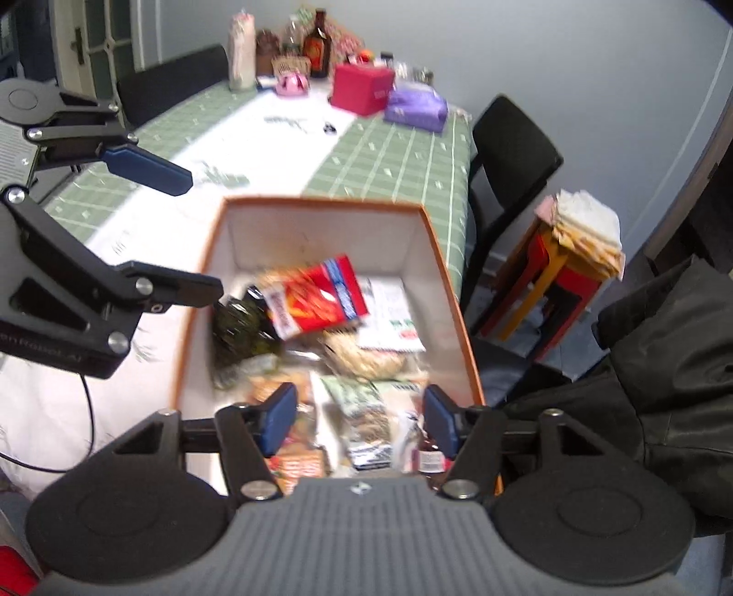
Question: At what distance from the camera does the spot at (76, 326) appear? A rough figure will do.
Answer: 8 centimetres or so.

Question: Can you estimate how far the spot at (587, 297) is from the spot at (370, 152)? A rough figure will do.
Answer: Around 81 centimetres.

Question: Tell me the distance from the viewpoint to the spot at (587, 297). A rough figure will do.
Answer: 93 centimetres or so.

Question: Where along the depth axis is the spot at (198, 410), counting from the camera? A rough figure will do.
Answer: Roughly 24 centimetres from the viewpoint.

Question: Please identify which of the spot at (290, 44) and the spot at (255, 295) is nearest the camera.
Answer: The spot at (255, 295), it seems.

Question: Guess how far the spot at (95, 283) is from the lens. A rough figure will do.
Answer: About 9 centimetres from the camera.

Question: Need depth of the spot at (370, 152) from the camera. A rough figure will do.
Answer: About 64 centimetres from the camera.

